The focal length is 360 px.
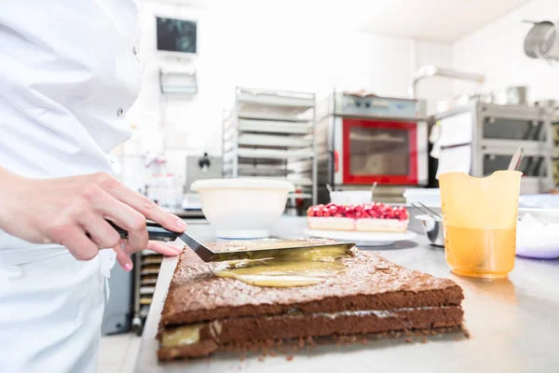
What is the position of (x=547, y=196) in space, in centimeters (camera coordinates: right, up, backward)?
(141, -5, -190)

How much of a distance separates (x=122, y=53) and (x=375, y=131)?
2.77 m

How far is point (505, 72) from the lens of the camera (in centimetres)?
400

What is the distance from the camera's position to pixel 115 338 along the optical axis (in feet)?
7.89

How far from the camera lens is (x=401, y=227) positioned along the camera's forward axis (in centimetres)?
107

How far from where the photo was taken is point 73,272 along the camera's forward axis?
82 centimetres

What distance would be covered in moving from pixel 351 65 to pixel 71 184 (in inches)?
170

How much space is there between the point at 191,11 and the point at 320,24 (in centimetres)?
148

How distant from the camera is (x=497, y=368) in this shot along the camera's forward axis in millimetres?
345

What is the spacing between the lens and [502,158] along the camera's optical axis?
314 centimetres

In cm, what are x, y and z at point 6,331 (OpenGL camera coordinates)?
(-51, -27, -67)

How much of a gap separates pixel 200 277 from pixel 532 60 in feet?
14.3

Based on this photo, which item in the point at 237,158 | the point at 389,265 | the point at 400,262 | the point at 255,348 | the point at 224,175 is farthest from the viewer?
the point at 224,175

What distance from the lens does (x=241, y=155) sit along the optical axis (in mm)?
2904

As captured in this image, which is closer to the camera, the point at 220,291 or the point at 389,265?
the point at 220,291

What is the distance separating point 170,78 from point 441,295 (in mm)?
3753

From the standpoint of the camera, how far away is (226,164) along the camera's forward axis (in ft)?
11.3

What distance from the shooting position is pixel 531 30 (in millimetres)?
3215

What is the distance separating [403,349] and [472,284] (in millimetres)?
314

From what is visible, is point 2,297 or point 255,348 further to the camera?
point 2,297

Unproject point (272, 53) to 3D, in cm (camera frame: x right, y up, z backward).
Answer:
(-8, 152, -412)

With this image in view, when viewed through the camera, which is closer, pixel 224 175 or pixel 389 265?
pixel 389 265

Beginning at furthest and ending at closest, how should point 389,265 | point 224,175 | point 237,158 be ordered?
point 224,175 → point 237,158 → point 389,265
